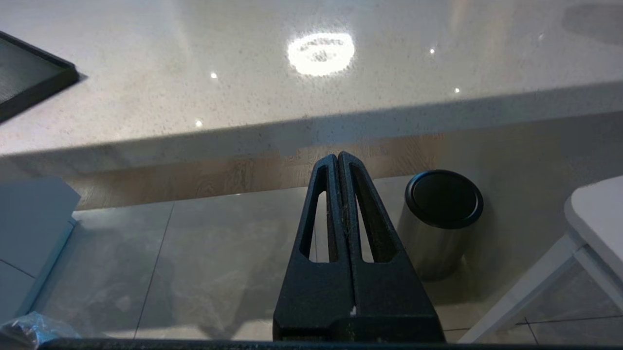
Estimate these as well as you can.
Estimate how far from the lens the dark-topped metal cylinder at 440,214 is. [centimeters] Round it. ~80 centimeters
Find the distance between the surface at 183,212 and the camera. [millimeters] ~1259 millimeters
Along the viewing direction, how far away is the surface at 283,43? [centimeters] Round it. ~39 centimeters
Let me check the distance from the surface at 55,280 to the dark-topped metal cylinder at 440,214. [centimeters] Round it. ~132 centimeters
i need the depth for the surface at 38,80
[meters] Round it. ~0.39 meters
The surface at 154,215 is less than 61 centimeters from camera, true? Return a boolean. False
